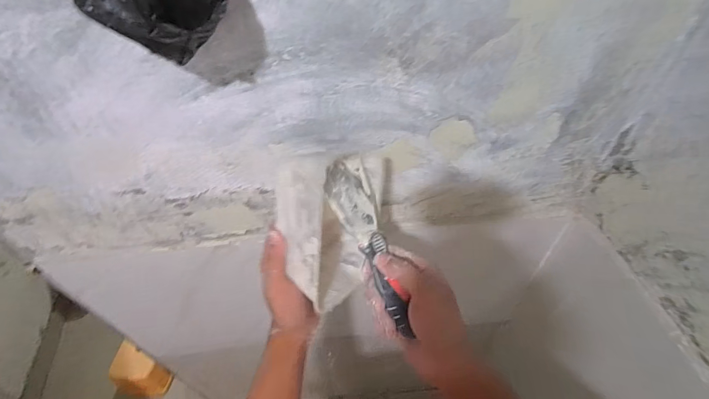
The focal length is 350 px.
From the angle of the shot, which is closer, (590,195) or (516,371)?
(590,195)

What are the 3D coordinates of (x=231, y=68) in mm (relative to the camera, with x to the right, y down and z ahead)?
(-143, -152, 410)

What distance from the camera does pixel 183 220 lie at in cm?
59.5

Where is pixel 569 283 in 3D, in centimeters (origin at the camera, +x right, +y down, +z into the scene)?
(42.7, 16.7, 70.2)

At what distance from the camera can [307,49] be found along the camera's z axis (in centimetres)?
40.2

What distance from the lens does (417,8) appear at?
37.8cm

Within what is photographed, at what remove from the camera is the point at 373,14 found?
379 millimetres

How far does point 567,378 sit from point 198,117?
2.739ft

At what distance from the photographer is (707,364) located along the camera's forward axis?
459mm

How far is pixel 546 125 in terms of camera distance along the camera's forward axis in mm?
506

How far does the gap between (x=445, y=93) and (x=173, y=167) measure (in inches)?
15.50

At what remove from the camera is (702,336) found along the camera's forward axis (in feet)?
1.52

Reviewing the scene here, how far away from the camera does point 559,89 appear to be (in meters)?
0.46

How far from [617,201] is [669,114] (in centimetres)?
15.3

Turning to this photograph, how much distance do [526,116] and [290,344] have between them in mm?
429

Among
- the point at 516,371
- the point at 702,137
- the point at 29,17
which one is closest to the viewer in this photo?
the point at 29,17

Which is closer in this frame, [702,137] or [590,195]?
[702,137]

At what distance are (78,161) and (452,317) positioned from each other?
525mm

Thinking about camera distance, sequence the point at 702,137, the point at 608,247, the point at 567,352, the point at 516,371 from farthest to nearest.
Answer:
the point at 516,371 → the point at 567,352 → the point at 608,247 → the point at 702,137

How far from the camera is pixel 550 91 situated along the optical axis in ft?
1.52

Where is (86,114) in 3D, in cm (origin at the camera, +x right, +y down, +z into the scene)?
(-33.2, -10.5, 43.7)

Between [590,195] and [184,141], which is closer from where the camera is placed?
[184,141]

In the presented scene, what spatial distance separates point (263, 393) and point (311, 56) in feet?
1.26
